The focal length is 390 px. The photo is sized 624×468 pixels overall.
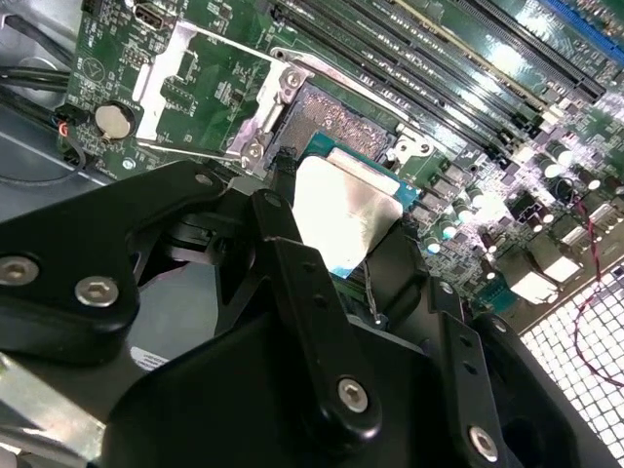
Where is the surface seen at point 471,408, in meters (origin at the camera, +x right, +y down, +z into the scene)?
(0.030, 0.033, 0.072)

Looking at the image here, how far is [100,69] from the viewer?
0.687 feet

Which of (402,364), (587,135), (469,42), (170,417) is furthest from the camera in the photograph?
(587,135)

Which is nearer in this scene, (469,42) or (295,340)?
(295,340)

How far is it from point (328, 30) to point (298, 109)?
1.61 inches

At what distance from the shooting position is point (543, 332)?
0.230m

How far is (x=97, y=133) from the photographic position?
229 millimetres

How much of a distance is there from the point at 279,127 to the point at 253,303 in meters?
0.144

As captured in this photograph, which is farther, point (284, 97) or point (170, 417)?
point (284, 97)

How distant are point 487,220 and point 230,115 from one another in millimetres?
169

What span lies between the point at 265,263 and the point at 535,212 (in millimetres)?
201

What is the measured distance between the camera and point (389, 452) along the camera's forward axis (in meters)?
0.063

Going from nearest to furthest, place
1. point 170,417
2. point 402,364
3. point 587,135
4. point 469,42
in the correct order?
point 170,417 < point 402,364 < point 469,42 < point 587,135

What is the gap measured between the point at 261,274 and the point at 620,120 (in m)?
0.220

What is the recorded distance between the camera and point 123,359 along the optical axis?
6.4 cm

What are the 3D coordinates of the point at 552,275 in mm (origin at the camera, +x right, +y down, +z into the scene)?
(143, 26, 226)

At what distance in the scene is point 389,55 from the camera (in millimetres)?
192

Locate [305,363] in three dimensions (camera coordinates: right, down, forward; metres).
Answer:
(-0.001, 0.022, 0.064)

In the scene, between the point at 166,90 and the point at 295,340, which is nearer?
the point at 295,340

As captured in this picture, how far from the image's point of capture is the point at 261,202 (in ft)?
0.346

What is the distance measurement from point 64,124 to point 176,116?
0.195ft

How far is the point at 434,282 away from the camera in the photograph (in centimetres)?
12.0

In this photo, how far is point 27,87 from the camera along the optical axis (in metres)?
0.227
